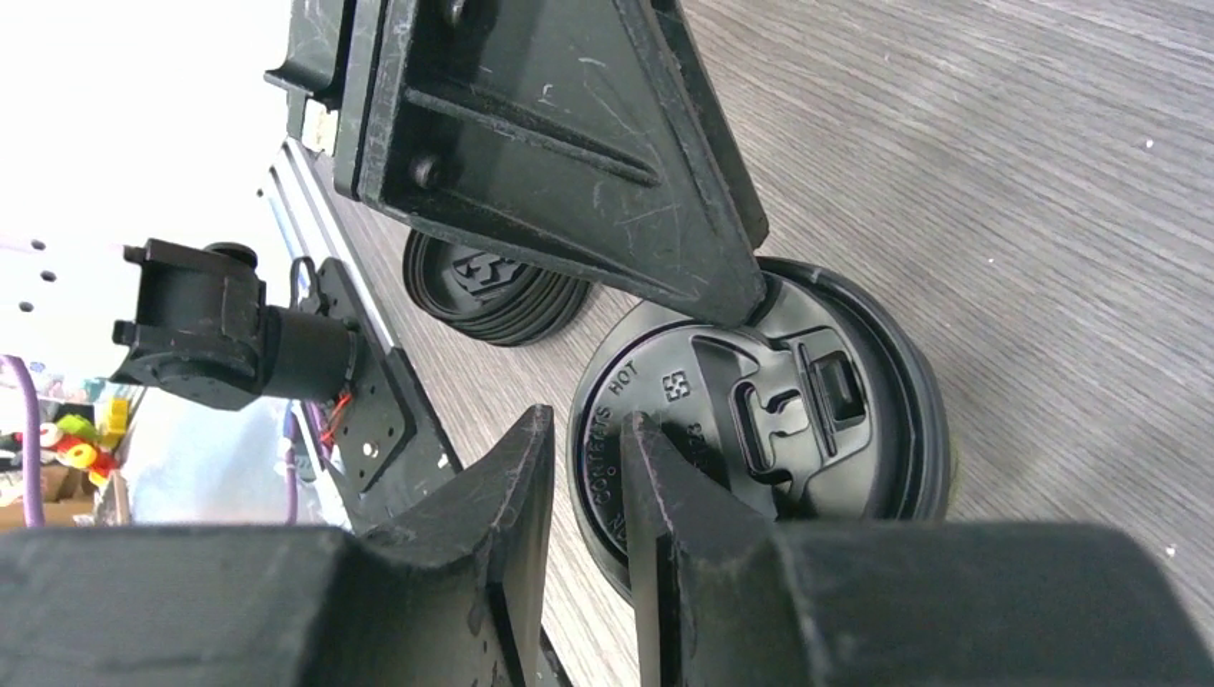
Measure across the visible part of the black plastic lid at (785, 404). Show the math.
Actual size ≈ 8.2 cm
Opposite edges: (573, 457), (930, 368)
Size in pixels = √((930 - 573)² + (457 - 368)²) = 368 px
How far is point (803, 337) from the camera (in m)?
0.122
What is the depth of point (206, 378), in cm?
35.0
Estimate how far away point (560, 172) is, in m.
0.119
